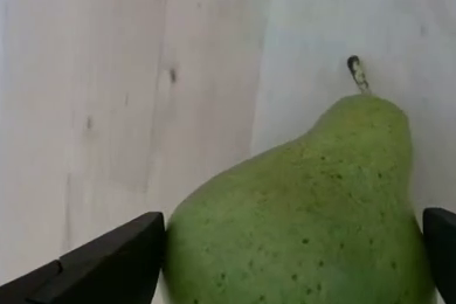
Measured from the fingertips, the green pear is 1.0 inches away.
